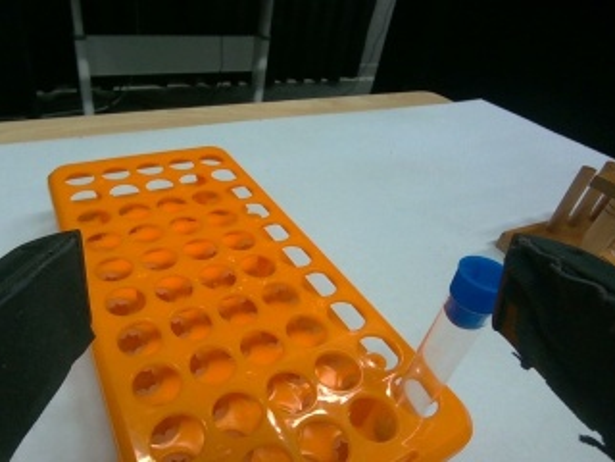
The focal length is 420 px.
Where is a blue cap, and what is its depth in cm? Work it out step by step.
Location: (477, 280)
Endpoints: (463, 328), (482, 258)
Span in the image = √((482 - 463)² + (328 - 258)²) = 73 px
Actual span ≈ 2.3 cm
Depth = focal length × actual span / span in the image = 420 × 2.3 / 73 = 13.2 cm
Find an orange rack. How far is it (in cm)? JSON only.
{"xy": [250, 353], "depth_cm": 17.9}
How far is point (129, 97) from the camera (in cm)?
210.2
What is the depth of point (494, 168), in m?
0.460
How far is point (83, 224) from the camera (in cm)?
23.2
